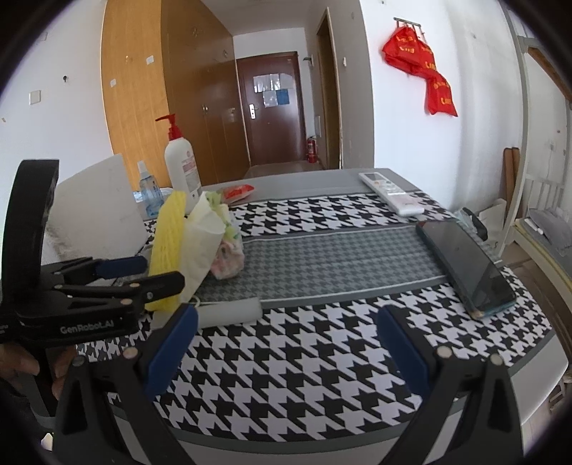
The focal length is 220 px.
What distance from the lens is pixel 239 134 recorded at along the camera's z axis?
3033 millimetres

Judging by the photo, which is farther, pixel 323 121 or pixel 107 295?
pixel 323 121

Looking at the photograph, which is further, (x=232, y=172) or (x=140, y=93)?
(x=232, y=172)

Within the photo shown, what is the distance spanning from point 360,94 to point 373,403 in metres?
1.56

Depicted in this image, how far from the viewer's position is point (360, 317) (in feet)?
0.56

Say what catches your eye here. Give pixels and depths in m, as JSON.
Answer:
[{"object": "small spray bottle", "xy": [147, 193], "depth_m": 0.396}, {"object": "sleeve", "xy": [168, 247], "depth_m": 0.167}, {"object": "dark phone", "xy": [465, 265], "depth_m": 0.182}, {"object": "remote", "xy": [390, 193], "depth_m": 0.328}, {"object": "white foam tube", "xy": [229, 311], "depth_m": 0.178}]

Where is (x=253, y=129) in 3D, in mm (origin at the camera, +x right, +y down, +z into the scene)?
(-572, -1964, 3379)

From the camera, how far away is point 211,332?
0.566 feet

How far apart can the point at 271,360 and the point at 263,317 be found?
0.140 ft

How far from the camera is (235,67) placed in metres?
2.69

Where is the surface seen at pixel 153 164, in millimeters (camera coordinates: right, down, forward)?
(-948, -566, 1285)

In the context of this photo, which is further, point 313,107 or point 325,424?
point 313,107

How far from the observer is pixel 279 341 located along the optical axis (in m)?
0.16

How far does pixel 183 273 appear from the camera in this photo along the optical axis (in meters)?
0.19

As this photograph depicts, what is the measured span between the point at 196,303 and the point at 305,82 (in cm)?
387.1

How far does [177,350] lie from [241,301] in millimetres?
105

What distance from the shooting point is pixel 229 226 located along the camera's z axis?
21.2 centimetres

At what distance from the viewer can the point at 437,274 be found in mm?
194
